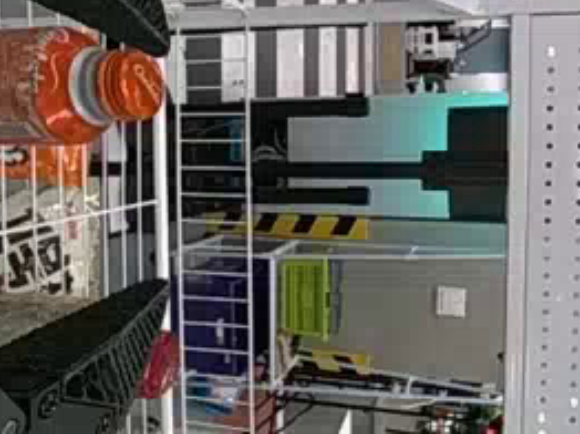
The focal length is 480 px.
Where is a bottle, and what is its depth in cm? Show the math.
Position in the image: (47, 87)
Edges: (60, 27), (60, 142)
Size in the image = 142 - 27 = 115 px
Real size ≈ 6.1 cm
Depth = focal length * real size / size in the image = 480 * 6.1 / 115 = 25.5 cm
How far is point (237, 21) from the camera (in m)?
0.482
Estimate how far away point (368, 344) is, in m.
2.161
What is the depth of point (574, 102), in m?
0.402
